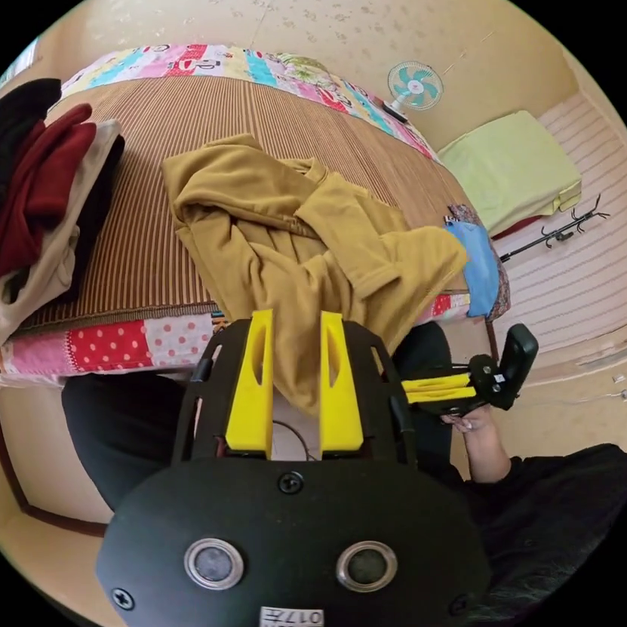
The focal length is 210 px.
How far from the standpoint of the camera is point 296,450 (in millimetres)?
809

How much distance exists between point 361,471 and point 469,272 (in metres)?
0.769

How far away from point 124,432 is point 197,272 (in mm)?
211

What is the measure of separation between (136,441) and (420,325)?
56.3 cm

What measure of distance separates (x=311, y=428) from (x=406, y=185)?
39.42 inches

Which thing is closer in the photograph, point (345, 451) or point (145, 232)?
point (345, 451)

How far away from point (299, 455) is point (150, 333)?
2.846 ft

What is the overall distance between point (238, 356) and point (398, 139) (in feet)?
3.798

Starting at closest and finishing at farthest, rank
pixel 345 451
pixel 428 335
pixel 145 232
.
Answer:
pixel 345 451, pixel 145 232, pixel 428 335

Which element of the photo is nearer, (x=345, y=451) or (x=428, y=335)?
(x=345, y=451)

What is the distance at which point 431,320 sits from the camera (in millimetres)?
485

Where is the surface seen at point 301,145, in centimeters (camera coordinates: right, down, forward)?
(-2.2, -39.6, 41.2)

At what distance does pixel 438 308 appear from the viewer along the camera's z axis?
0.478 m

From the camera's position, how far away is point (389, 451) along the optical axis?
58 millimetres

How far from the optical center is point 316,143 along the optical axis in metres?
0.448

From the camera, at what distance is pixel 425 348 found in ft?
1.443

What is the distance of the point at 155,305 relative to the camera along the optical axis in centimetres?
19.5

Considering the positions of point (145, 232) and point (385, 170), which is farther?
point (385, 170)

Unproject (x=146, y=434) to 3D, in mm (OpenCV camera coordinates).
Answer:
(-193, 143, 177)

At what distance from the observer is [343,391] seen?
0.078 m

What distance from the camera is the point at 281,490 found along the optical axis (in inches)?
1.70

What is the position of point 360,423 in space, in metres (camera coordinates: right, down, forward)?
(0.016, 0.038, 0.067)

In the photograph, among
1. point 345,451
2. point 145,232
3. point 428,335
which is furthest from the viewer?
point 428,335
